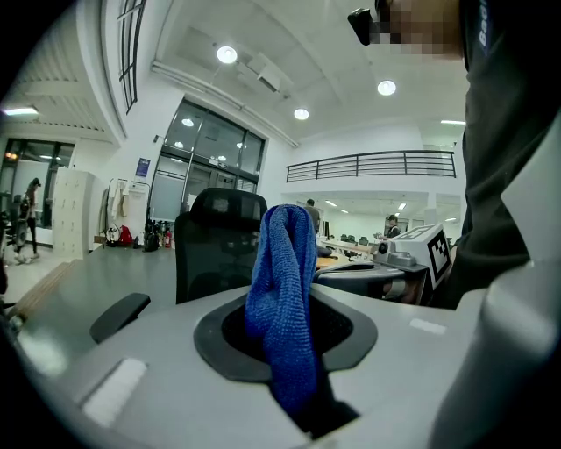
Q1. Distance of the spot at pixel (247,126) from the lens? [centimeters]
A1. 411.6

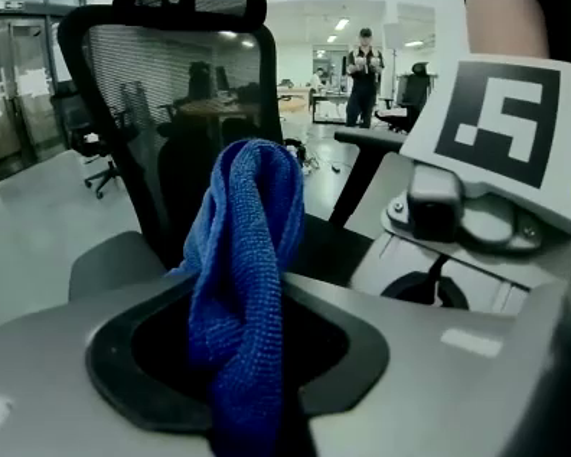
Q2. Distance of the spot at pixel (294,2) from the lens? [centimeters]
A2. 255.4

